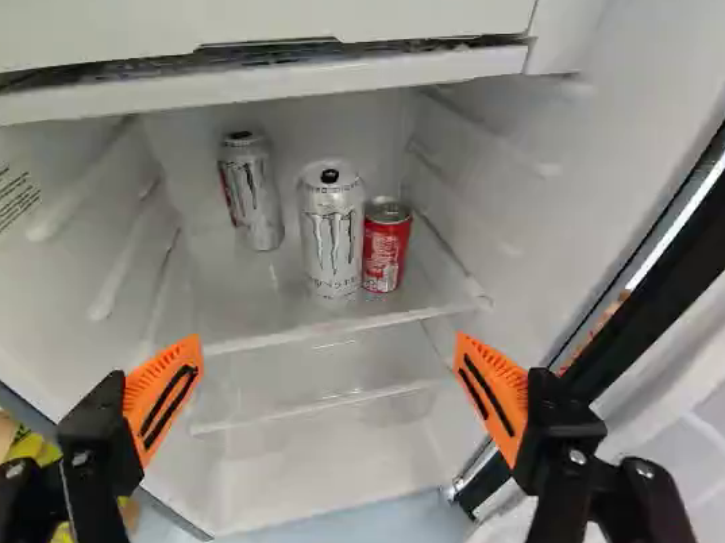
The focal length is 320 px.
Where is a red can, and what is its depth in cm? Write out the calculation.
Pixel: (386, 247)
Edge pixels: (379, 294), (391, 197)
Span in the image = √((391 - 379)² + (294 - 197)²) = 98 px
True span ≈ 11.2 cm
Distance = focal length · true span / span in the image = 320 · 11.2 / 98 = 36.6 cm
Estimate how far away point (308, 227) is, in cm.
30.6
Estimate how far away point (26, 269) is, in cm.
20.6
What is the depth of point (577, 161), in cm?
23.9
